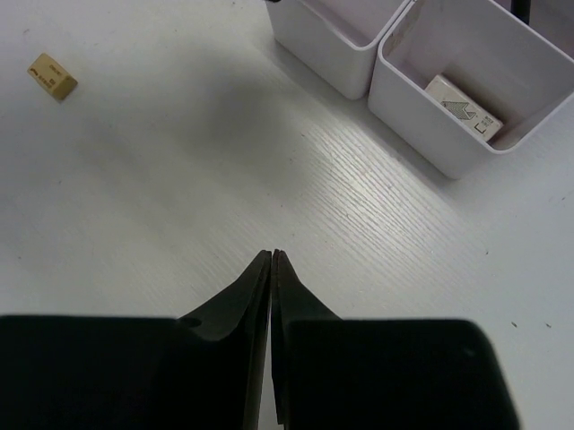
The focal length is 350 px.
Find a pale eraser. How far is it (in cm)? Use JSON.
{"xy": [485, 125], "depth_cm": 22.9}
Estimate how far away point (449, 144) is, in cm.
21.6
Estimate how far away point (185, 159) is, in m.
0.28
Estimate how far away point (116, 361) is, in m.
0.03
